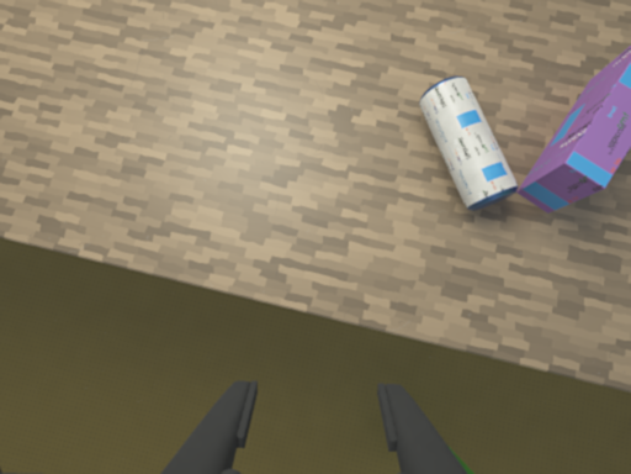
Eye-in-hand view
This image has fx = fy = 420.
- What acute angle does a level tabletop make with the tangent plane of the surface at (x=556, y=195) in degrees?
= 90
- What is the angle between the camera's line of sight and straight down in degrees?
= 10
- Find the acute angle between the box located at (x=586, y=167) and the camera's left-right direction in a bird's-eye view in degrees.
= 54
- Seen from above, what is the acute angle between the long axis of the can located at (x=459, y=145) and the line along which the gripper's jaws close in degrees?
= 68
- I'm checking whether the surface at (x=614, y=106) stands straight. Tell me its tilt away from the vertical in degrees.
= 90
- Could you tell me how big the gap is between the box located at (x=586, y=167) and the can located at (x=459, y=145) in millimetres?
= 14
